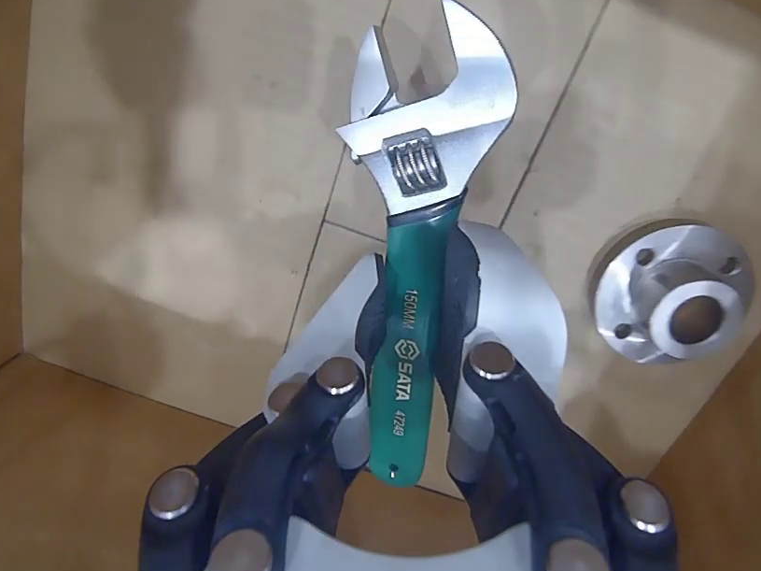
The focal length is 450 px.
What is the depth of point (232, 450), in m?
0.079
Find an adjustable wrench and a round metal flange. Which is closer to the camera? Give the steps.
Adjustable wrench: at (422, 159), depth ≈ 11.3 cm
Round metal flange: at (675, 304), depth ≈ 15.0 cm
Comparison: 11.3 < 15.0
Closer to the camera: adjustable wrench
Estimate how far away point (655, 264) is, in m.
0.153
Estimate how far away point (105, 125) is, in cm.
15.4
